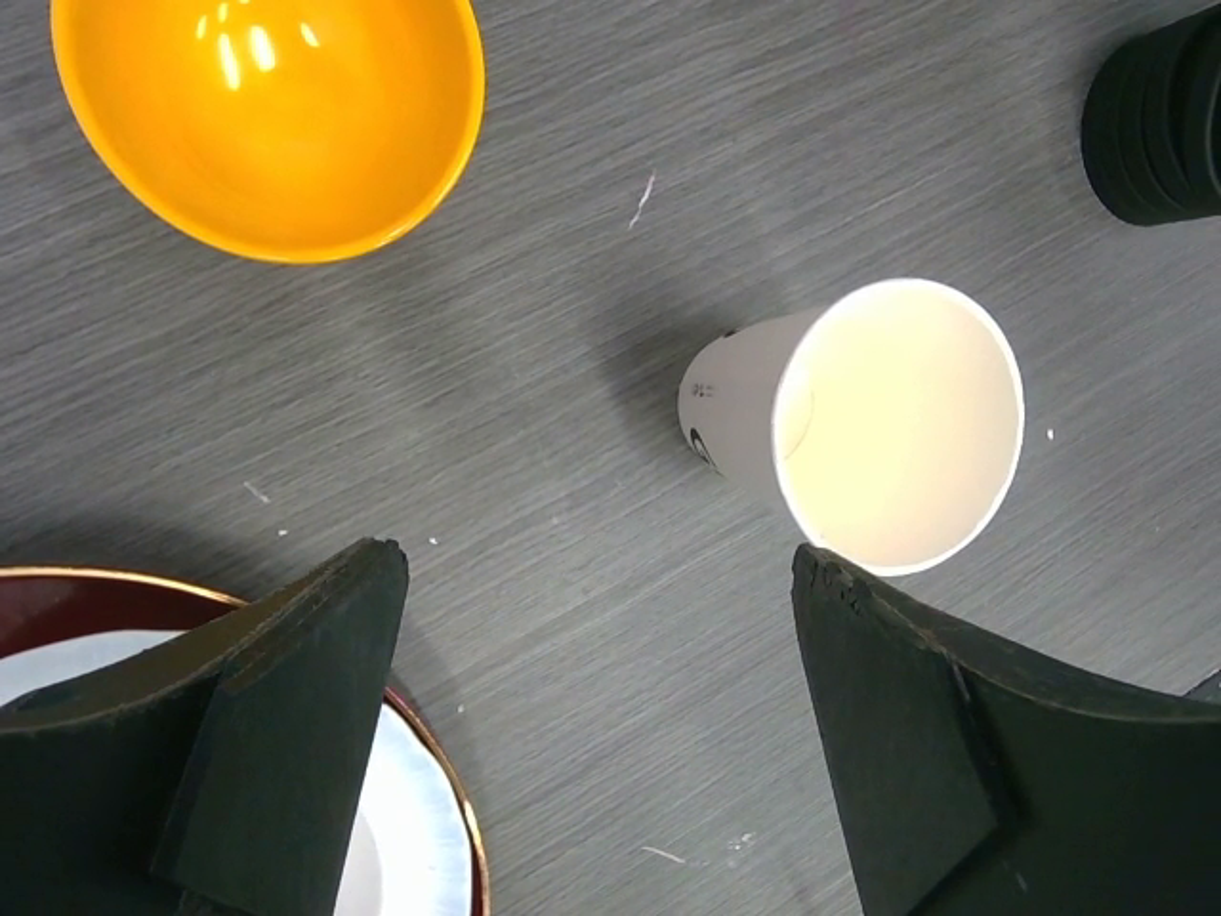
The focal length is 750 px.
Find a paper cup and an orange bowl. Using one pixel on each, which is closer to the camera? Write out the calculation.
Paper cup: pixel (867, 415), depth ≈ 28.3 cm
Orange bowl: pixel (294, 132), depth ≈ 24.7 cm
Compare the depths: 24.7 < 28.3
Closer to the camera: orange bowl
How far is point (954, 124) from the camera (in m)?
0.335
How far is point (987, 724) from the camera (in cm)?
7.4
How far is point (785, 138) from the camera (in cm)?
31.3
